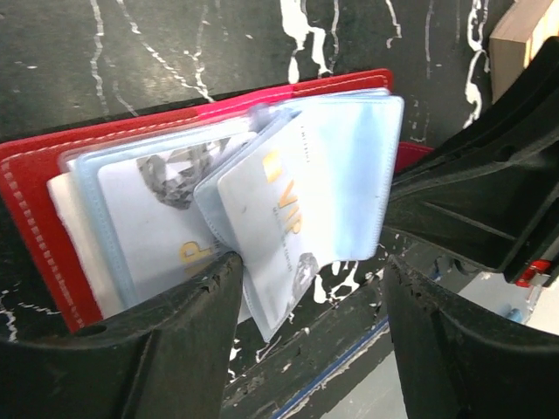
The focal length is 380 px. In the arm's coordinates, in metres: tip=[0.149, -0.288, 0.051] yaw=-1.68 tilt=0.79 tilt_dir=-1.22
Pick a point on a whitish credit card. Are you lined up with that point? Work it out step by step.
Whitish credit card: at (273, 232)
Where the gripper would land if it went straight down: (279, 235)
Gap right in the picture ~ -0.002 m
Gap up in the picture ~ 0.003 m
Picture right, in the arm's axes = (cos(yaw), sin(yaw)) = (cos(-1.68), sin(-1.68)) = (-0.109, -0.994)
Picture up, in the arm's axes = (-sin(yaw), cos(yaw)) = (0.994, -0.109)
Move = gap right * picture right + gap up * picture up = -0.002 * (-0.109, -0.994) + 0.003 * (0.994, -0.109) = (0.003, 0.002) m
New position = tip + move = (0.149, -0.288) + (0.003, 0.002) = (0.152, -0.286) m
Length of the move = sqrt(0.003**2 + 0.002**2) = 0.004 m
Lined up (within 0.02 m)? 0.004 < 0.02, so yes
